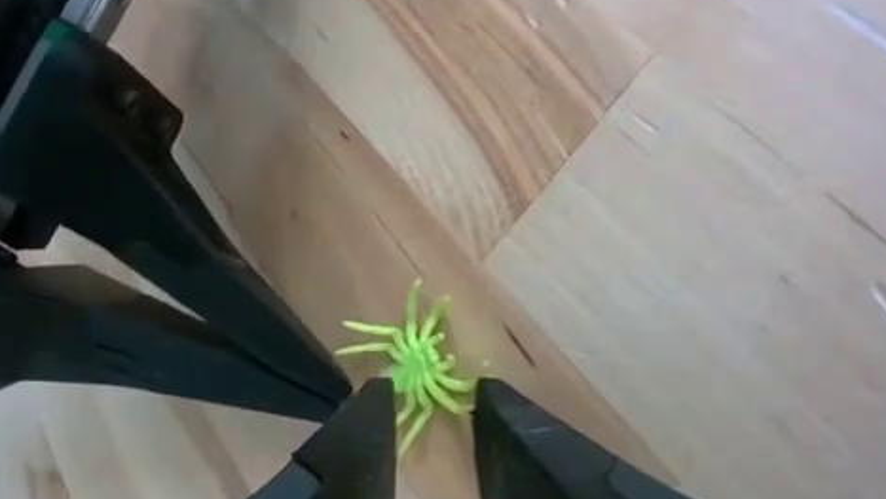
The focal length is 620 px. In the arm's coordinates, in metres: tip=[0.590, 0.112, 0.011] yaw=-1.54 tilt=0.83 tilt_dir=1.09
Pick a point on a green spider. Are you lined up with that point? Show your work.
Green spider: at (422, 363)
Where the gripper would land if lowered straight down: (466, 415)
Offset right in the picture ≈ -0.010 m
Offset up in the picture ≈ 0.008 m
Picture right, in the arm's axes = (cos(yaw), sin(yaw)) = (cos(-1.54), sin(-1.54)) = (0.031, -1.000)
Picture up, in the arm's axes = (-sin(yaw), cos(yaw)) = (1.000, 0.031)
Move = offset right * picture right + offset up * picture up = -0.010 * (0.031, -1.000) + 0.008 * (1.000, 0.031) = (0.008, 0.010) m
New position = tip + move = (0.590, 0.112) + (0.008, 0.010) = (0.598, 0.122) m
Length of the move = sqrt(0.008^2 + 0.010^2) = 0.013 m
Lined up (within 0.02 m)? 0.013 < 0.02, so yes
